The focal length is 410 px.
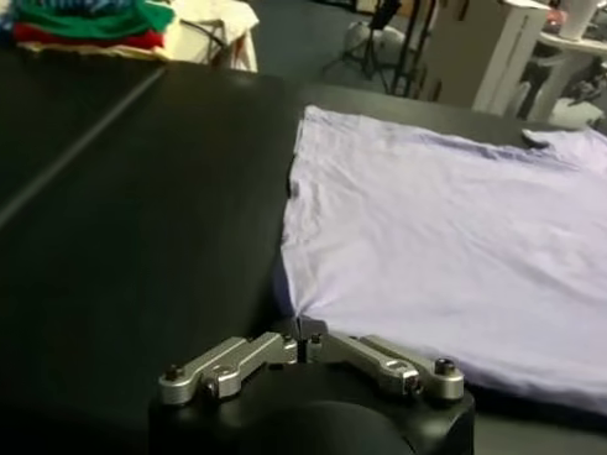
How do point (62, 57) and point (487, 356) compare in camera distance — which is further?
point (62, 57)

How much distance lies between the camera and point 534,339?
11.66 inches

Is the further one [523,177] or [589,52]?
[589,52]

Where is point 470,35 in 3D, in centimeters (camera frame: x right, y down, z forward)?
(57.5, -66.4, 143.0)

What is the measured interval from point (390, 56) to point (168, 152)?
3487 millimetres

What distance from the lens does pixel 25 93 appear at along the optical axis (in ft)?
1.591

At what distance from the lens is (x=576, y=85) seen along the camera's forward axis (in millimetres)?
2143

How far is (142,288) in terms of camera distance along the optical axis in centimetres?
27.7

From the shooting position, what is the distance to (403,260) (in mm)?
345

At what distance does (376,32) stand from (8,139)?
3524 mm

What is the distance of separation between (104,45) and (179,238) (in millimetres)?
470

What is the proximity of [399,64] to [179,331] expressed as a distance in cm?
343.2

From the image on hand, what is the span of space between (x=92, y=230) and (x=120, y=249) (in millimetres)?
34

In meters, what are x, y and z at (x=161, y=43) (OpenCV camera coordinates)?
(-0.233, -0.301, 0.652)

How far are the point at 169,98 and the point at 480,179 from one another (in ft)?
1.335

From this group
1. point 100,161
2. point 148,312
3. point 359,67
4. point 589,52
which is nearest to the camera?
point 148,312

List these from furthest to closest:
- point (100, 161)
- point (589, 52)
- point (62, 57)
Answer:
point (589, 52), point (62, 57), point (100, 161)

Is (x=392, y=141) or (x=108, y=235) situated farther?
(x=392, y=141)

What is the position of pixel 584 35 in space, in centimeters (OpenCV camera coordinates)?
(91.7, -62.9, 137.3)

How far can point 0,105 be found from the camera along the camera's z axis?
1.477 feet

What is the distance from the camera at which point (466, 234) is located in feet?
1.291

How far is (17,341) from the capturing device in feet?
0.748

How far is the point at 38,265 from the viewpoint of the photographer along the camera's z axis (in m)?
0.277
